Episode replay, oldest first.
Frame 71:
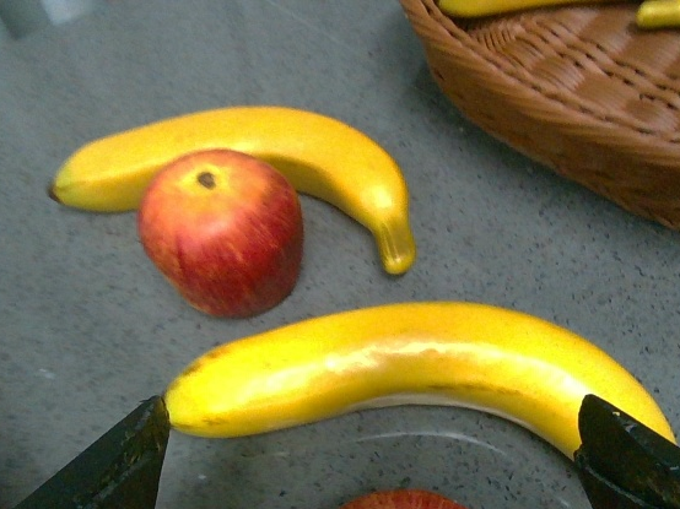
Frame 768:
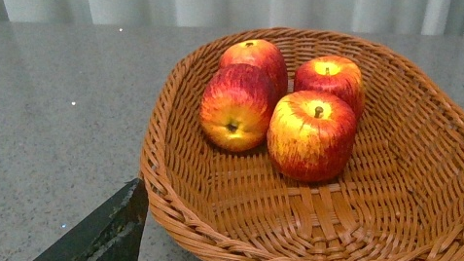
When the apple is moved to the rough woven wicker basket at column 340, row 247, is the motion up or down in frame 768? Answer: Down
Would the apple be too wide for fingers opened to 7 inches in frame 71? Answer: No
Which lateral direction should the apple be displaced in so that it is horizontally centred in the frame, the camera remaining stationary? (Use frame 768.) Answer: Left
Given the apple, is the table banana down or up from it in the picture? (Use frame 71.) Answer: Down
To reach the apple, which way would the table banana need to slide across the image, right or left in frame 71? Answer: Left
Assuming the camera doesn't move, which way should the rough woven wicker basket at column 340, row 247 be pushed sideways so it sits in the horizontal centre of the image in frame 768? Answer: Left
